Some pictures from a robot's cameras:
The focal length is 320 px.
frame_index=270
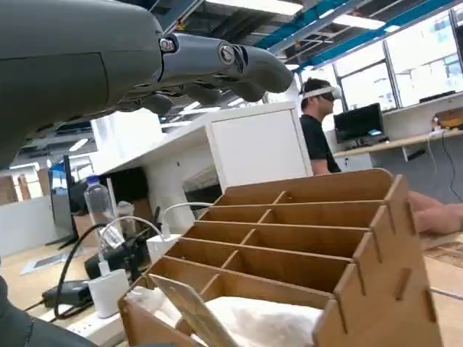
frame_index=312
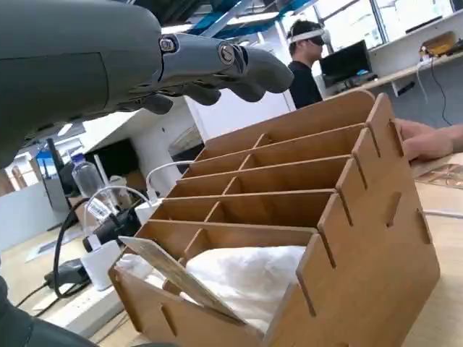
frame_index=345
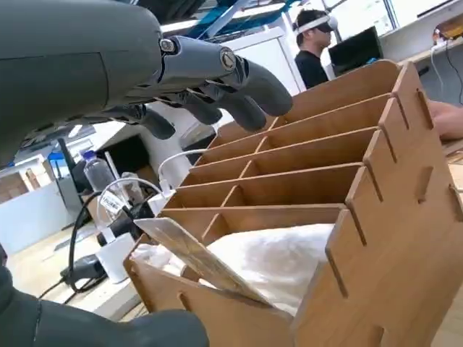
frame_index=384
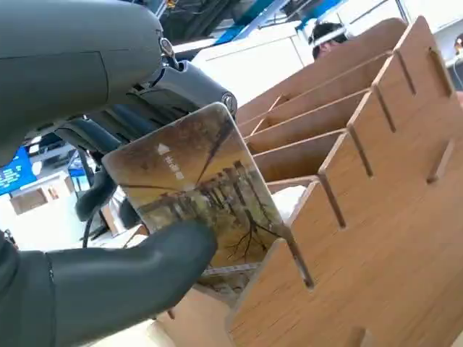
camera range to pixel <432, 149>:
160mm
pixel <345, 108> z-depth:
182mm
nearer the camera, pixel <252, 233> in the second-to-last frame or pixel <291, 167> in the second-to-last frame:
pixel <252, 233> in the second-to-last frame
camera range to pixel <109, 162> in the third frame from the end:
952mm
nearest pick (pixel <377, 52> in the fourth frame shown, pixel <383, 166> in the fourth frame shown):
pixel <383, 166> in the fourth frame shown
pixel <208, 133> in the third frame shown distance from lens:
546mm
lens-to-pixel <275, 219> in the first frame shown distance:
267mm
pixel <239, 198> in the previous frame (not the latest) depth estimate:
220mm
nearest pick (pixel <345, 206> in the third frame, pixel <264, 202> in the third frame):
pixel <345, 206> in the third frame
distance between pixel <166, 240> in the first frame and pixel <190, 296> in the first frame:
253mm
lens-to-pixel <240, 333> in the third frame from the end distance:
135mm
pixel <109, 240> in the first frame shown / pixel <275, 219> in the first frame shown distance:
227mm
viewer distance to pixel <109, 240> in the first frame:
384mm
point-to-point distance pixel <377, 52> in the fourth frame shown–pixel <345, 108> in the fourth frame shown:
46mm
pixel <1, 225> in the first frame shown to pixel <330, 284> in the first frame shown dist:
1499mm
